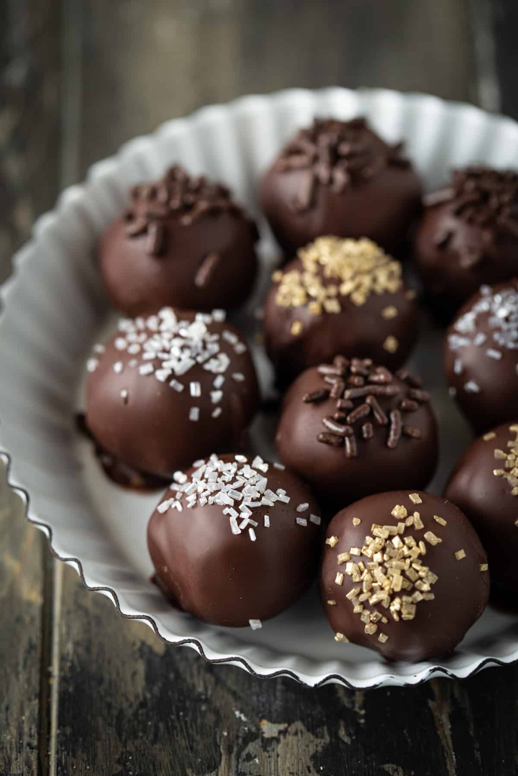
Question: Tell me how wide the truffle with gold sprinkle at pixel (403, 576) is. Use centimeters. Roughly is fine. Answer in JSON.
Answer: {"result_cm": 3}

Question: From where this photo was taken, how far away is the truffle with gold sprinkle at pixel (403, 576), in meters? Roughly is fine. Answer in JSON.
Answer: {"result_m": 0.21}

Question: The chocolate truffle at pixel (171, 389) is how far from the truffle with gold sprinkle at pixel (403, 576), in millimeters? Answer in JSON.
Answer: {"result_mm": 58}

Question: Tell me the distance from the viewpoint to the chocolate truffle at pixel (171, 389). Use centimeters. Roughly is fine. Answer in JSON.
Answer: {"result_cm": 23}

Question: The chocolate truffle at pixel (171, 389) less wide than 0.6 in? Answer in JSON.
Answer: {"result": false}

